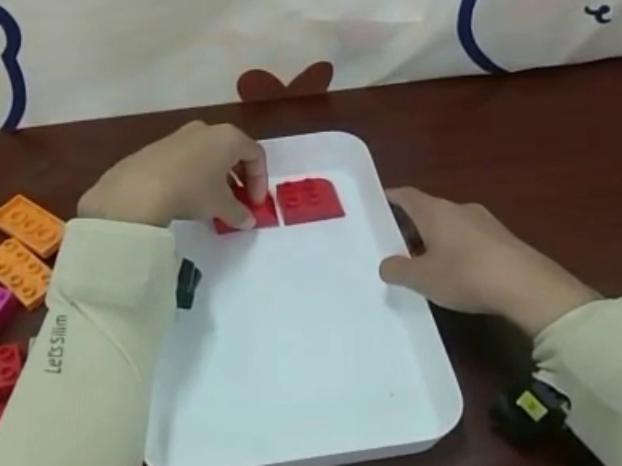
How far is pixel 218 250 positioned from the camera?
562mm

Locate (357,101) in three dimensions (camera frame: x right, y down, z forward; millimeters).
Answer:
(43, -134, 699)

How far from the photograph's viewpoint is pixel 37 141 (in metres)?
0.654

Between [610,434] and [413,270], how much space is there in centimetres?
14.7

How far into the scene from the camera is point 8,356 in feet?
1.607

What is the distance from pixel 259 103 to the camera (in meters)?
0.683

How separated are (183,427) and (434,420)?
5.92 inches

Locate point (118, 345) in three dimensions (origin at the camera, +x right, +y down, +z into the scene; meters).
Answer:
(-0.102, 0.065, 0.405)

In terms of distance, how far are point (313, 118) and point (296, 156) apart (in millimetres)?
103

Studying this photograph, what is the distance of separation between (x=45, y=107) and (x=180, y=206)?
241 millimetres

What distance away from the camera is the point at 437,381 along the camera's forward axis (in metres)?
0.478

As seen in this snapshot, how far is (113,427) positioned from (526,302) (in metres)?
0.230

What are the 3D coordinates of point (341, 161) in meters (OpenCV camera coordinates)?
(0.023, -0.062, 0.595)

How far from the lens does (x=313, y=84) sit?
67.8cm

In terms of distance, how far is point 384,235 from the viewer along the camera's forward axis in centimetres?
58.1

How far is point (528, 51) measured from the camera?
66.7 centimetres

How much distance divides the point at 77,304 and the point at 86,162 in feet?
0.865

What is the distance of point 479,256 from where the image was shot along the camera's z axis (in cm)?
45.1
